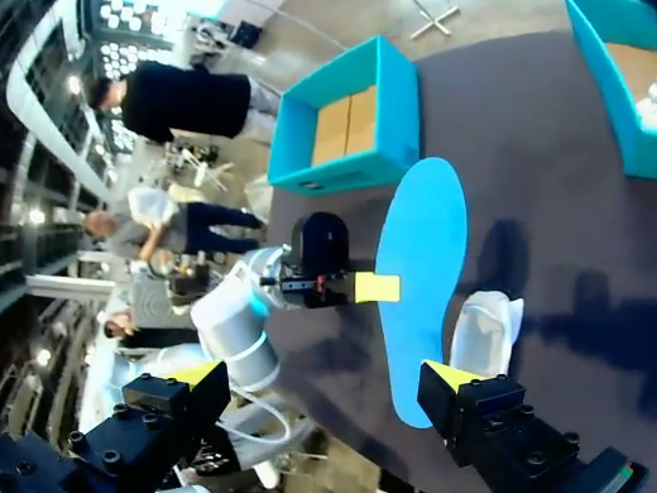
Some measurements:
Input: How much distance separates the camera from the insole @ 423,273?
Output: Approx. 20.7 centimeters.
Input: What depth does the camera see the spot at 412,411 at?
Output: Approx. 20.9 centimeters.
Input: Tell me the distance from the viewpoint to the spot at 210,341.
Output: Approx. 37.5 centimeters.
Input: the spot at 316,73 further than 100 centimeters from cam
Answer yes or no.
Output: No.
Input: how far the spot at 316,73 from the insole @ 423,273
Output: Approx. 60.4 centimeters.
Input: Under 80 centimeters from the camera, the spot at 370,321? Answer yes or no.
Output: Yes.
